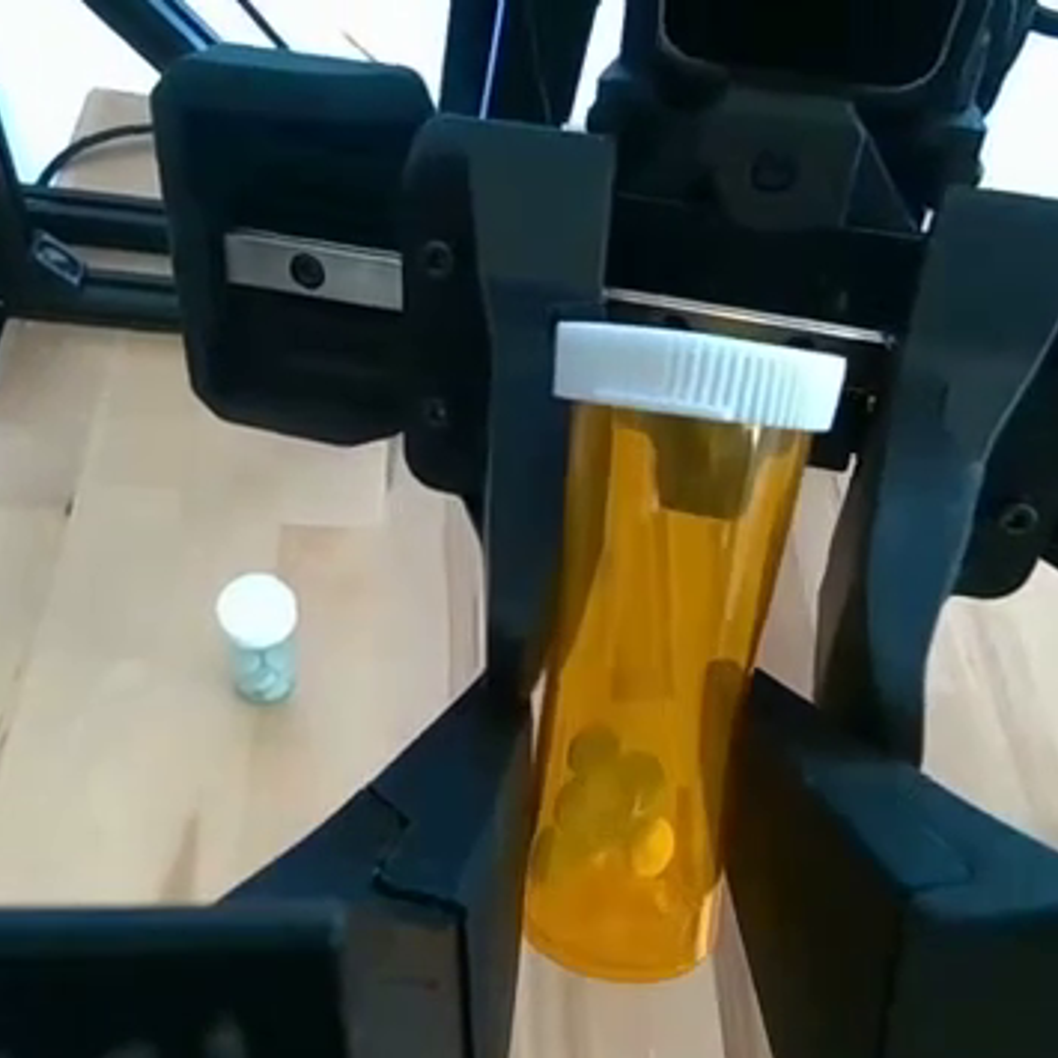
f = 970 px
[request] I need the 3D location of the orange medicine bottle in the camera's coordinate frame (x right, y down, z forward). What is it in millimeters?
[reply] (15, -12, 88)
